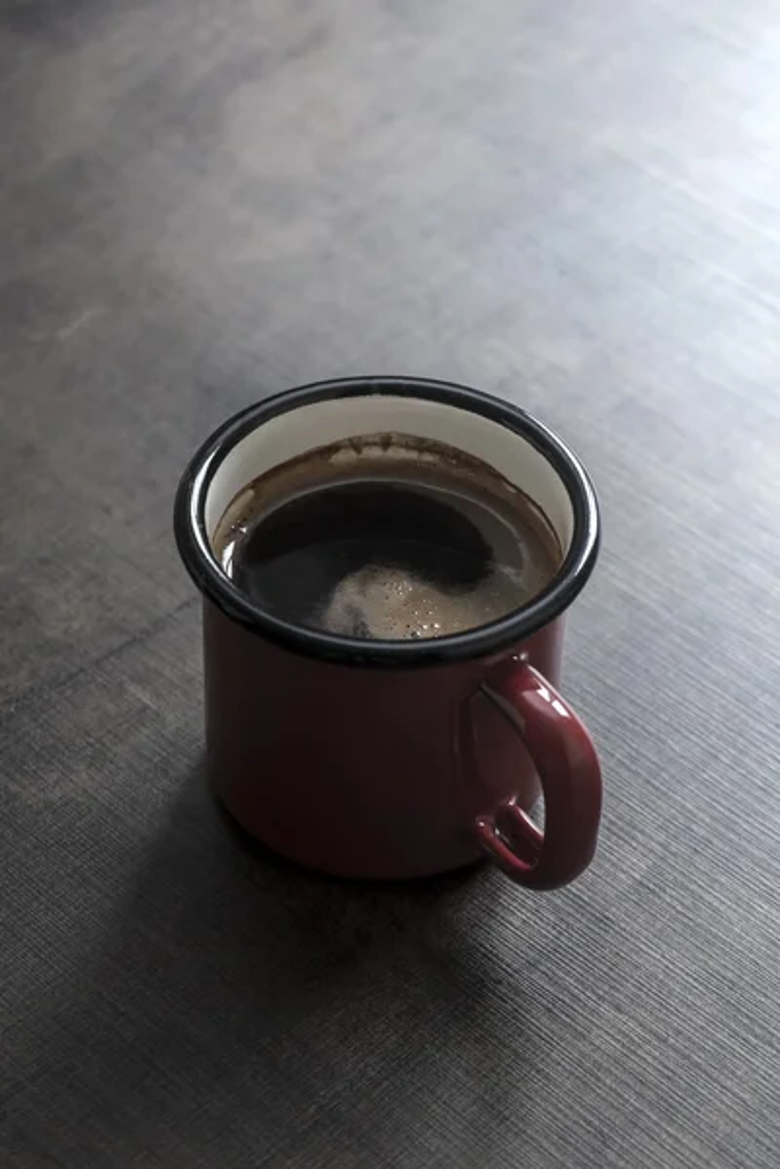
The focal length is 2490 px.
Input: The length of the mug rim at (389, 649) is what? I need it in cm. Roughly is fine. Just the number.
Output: 9
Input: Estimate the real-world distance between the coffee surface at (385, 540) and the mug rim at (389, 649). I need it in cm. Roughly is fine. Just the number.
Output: 7
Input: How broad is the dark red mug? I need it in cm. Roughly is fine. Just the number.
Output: 8
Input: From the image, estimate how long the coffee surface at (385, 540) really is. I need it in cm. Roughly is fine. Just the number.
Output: 8
